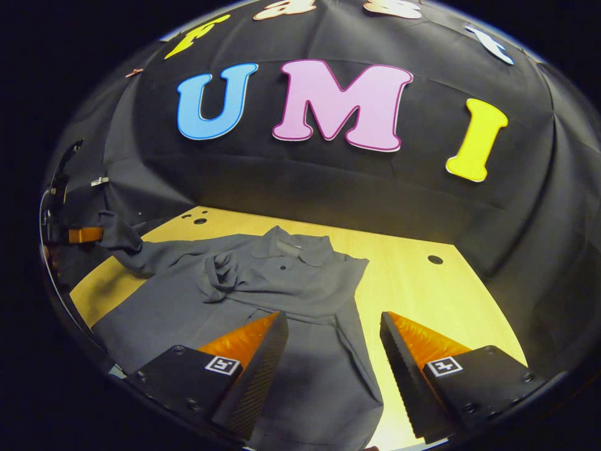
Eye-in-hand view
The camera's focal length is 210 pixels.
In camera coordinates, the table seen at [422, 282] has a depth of 40.7cm.
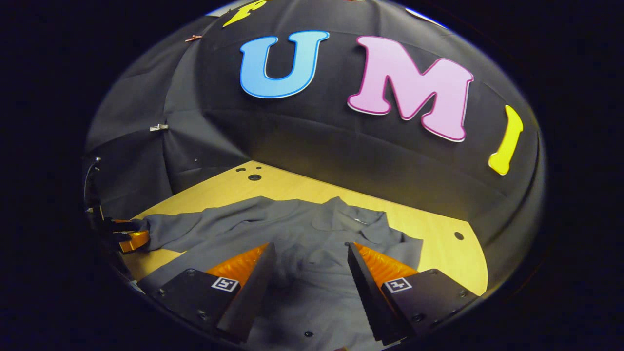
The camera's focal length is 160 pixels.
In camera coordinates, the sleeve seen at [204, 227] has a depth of 27.5cm.
